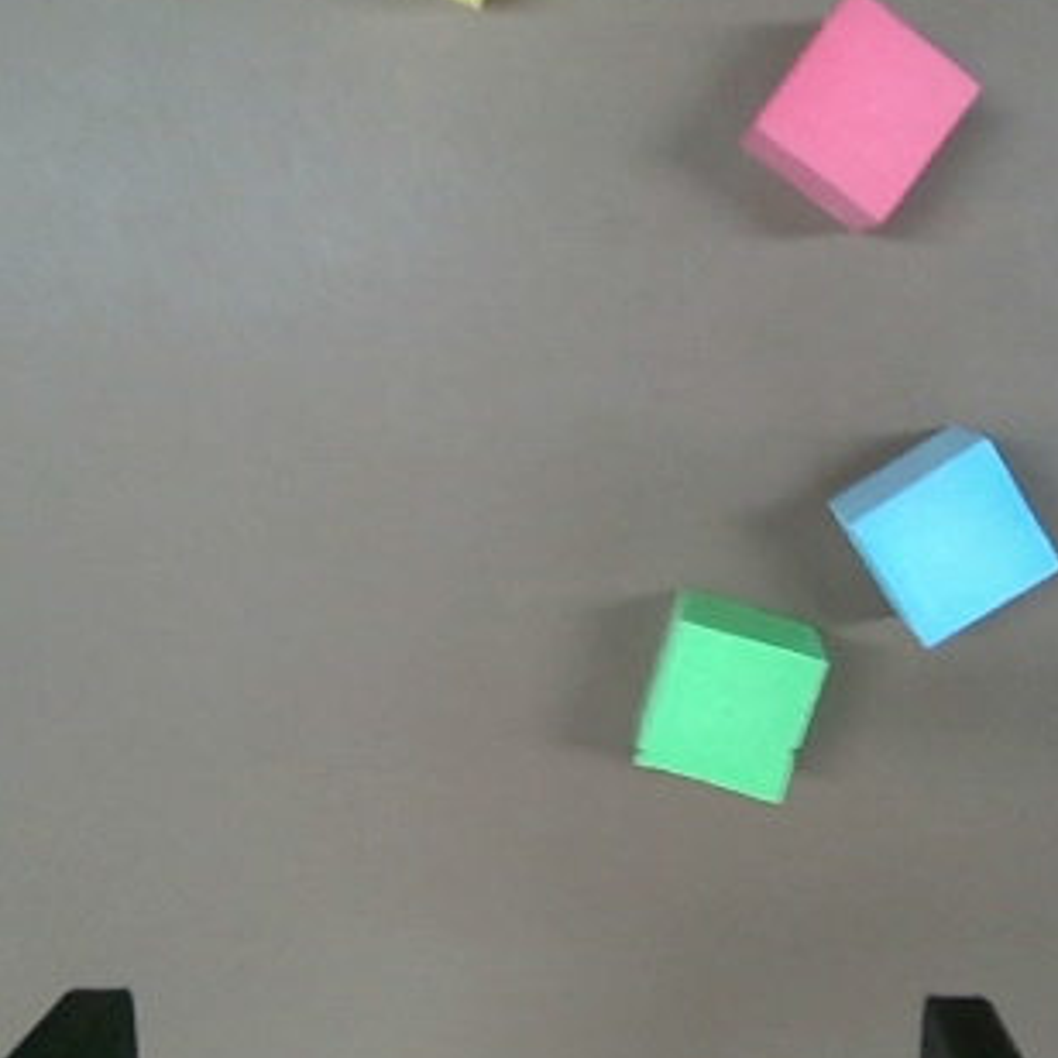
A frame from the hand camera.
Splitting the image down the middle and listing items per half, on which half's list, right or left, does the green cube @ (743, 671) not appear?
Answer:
left
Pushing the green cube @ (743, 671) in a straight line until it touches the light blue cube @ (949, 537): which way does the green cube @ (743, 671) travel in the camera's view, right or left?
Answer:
right
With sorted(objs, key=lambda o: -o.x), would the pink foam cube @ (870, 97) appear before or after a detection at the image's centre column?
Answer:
before
